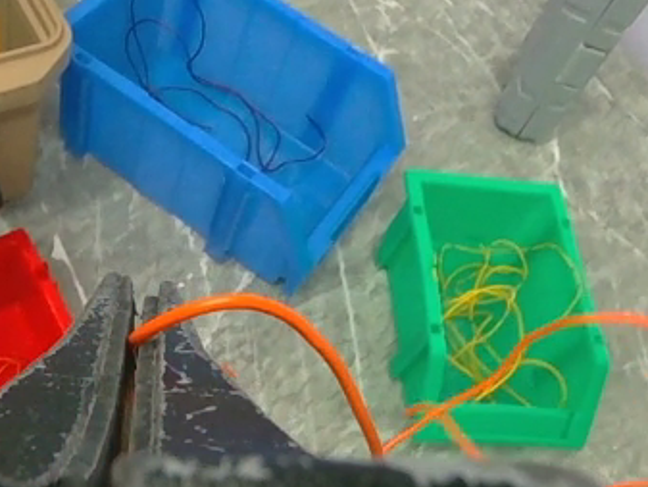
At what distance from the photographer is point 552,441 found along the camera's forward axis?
0.588 m

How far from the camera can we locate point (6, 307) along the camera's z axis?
21.33 inches

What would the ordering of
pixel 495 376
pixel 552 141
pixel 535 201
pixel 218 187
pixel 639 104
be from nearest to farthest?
pixel 218 187 → pixel 495 376 → pixel 535 201 → pixel 552 141 → pixel 639 104

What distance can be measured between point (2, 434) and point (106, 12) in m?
0.552

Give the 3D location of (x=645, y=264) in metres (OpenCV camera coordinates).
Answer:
(0.259, 0.016, 0.738)

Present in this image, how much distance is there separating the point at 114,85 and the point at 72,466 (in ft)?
1.617

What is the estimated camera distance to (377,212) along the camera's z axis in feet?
2.237

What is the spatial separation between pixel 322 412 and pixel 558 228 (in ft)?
0.700

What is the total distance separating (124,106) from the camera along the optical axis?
55.3cm

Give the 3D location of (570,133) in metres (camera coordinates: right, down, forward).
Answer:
(0.217, -0.100, 0.792)

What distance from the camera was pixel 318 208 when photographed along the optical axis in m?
0.663

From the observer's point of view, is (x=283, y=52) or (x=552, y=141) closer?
(x=283, y=52)

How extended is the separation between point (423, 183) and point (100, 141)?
0.779 feet

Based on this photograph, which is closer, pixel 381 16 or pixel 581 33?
pixel 581 33

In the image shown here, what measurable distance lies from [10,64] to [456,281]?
364 millimetres

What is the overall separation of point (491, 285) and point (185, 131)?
26.0 cm

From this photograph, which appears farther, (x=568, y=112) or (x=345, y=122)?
(x=568, y=112)

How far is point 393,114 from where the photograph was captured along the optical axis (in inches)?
24.44

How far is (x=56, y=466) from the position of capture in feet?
0.224

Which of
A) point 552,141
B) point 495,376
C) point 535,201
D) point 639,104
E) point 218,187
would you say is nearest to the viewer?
point 218,187

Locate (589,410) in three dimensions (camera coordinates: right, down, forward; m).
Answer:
(0.169, 0.108, 0.583)

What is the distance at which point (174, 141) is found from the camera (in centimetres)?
55.1

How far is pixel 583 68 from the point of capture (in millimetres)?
681
